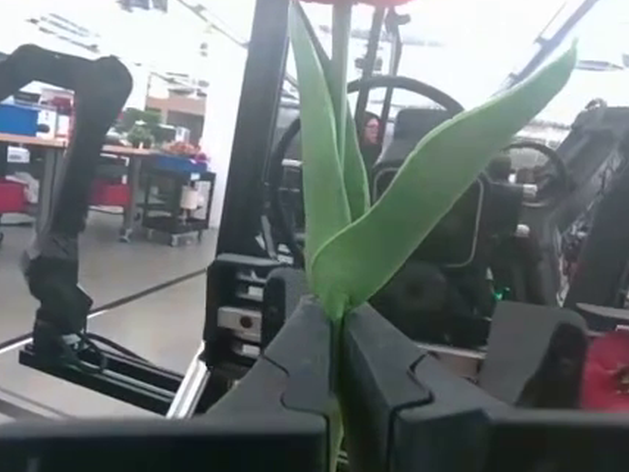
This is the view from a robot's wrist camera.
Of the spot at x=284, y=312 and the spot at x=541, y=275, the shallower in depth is the spot at x=284, y=312.
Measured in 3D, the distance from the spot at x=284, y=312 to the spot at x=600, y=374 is 0.12 m.
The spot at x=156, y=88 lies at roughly 4.75 m from the camera.
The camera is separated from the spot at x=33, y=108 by 3.42 m.
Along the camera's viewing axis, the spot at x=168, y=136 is 4.81 m out.
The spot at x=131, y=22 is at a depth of 4.58 m.
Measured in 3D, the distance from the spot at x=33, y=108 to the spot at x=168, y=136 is 1.52 m.
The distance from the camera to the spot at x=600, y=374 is 0.18 m.
